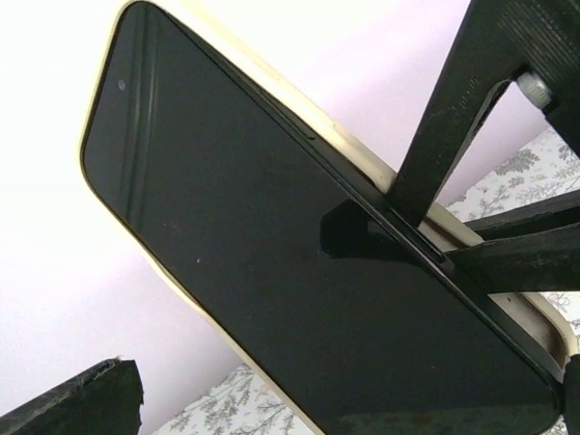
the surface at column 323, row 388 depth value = 5.1 inches
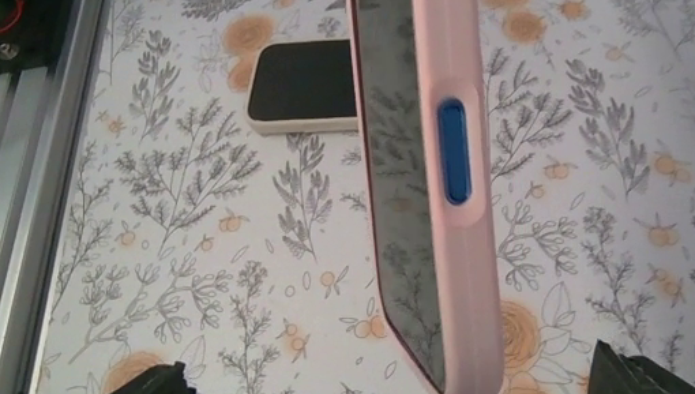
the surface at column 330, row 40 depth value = 16.3 inches
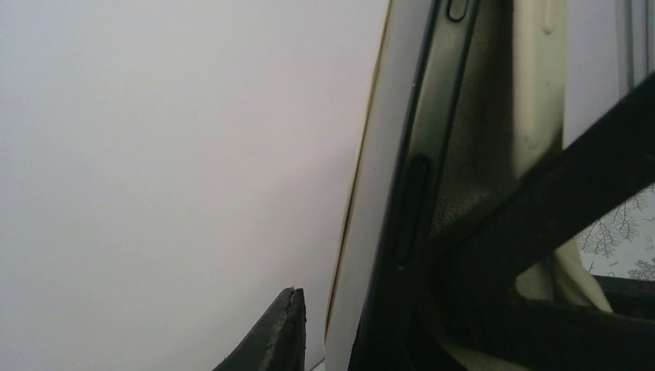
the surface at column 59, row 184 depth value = 9.8 inches
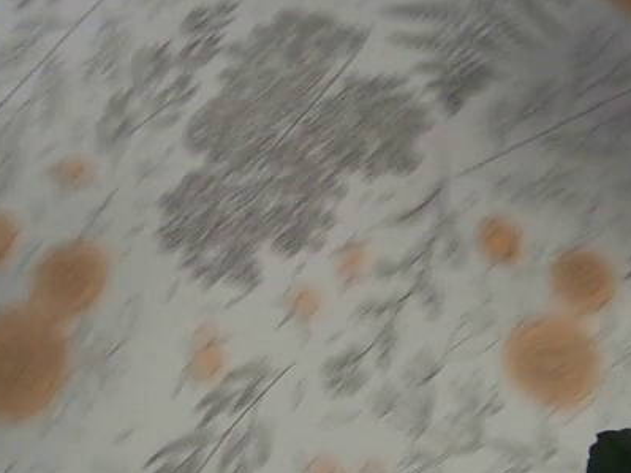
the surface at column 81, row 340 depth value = 10.7 inches
